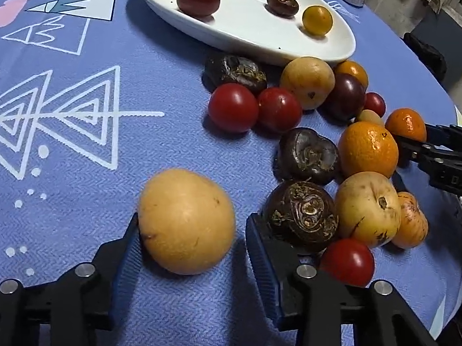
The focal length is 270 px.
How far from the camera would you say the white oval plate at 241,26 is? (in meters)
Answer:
0.248
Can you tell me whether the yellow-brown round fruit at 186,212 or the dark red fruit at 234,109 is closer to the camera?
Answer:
yellow-brown round fruit
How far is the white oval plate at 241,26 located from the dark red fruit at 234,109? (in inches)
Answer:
5.5
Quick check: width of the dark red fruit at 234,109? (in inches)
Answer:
1.2
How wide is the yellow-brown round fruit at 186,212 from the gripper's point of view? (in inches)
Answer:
1.6
